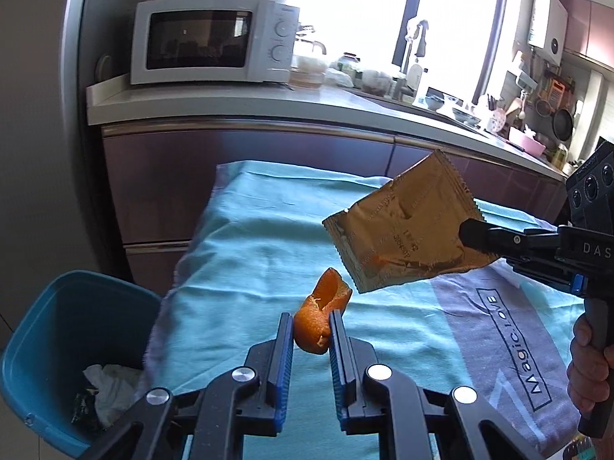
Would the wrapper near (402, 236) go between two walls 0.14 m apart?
Yes

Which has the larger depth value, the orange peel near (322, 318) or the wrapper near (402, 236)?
The wrapper

